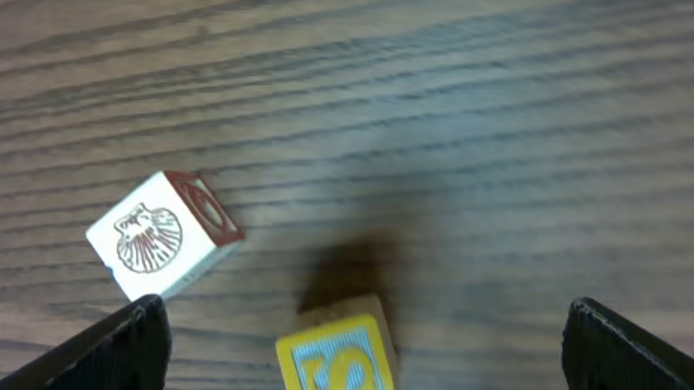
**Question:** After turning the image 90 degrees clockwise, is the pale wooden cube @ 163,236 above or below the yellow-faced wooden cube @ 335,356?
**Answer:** above

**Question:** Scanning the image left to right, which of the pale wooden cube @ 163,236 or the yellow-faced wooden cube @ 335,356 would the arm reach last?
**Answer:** the yellow-faced wooden cube

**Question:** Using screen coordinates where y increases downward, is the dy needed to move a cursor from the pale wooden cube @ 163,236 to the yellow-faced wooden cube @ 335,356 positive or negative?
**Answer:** positive

